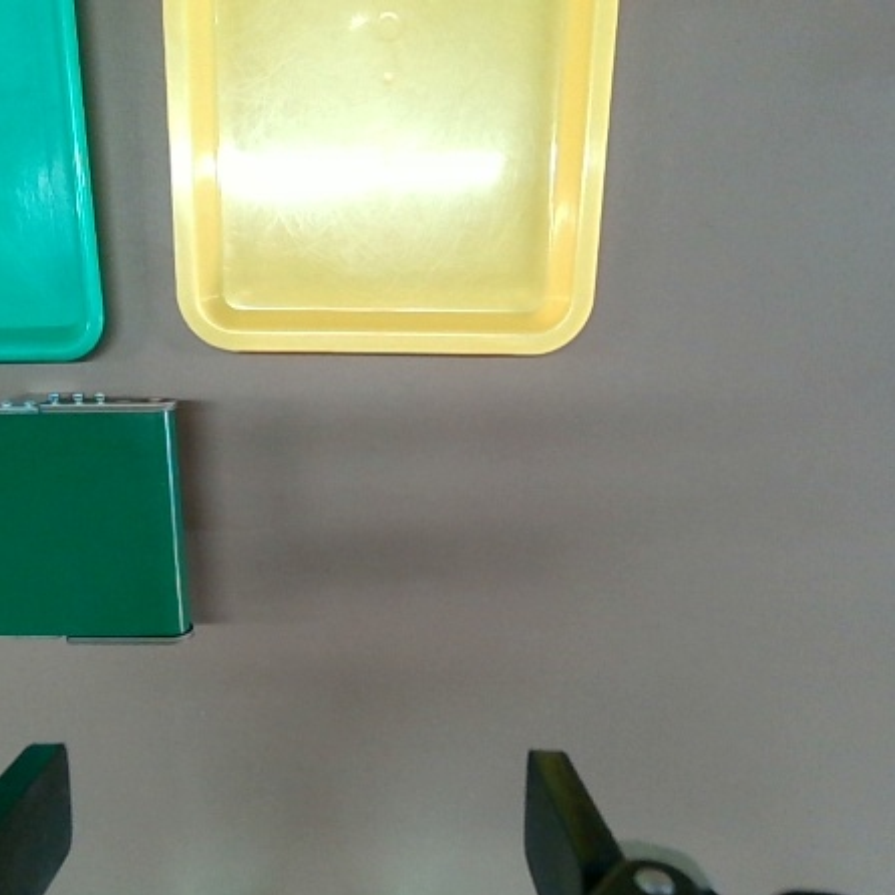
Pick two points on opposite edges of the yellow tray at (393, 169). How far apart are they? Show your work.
Actual span ≈ 26.3 cm
Opposite edges: (173, 177), (602, 177)
Span in the image = 602 − 173 = 429 px
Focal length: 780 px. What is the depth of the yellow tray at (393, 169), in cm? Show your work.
Depth = focal length × actual span ÷ span in the image = 780 × 26.3 ÷ 429 = 47.8 cm
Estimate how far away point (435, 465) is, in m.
0.548
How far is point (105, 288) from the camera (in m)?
0.520
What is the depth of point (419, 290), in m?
0.517
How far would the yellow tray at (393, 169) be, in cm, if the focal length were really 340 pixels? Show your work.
Depth = focal length × actual span ÷ span in the image = 340 × 26.3 ÷ 429 = 20.8 cm
